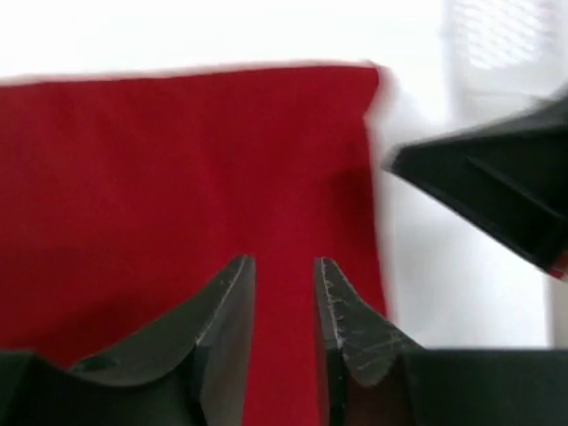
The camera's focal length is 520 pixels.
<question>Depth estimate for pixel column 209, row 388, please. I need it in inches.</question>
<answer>3.5 in.</answer>
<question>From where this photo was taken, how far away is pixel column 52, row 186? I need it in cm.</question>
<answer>19.2 cm.</answer>
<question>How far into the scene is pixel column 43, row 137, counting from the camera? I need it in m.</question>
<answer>0.191 m.</answer>
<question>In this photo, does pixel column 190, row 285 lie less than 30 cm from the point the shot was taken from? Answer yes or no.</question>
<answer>Yes.</answer>
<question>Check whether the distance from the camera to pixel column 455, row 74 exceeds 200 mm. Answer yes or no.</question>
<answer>Yes.</answer>
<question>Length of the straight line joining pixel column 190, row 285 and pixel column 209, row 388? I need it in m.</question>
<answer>0.152 m.</answer>
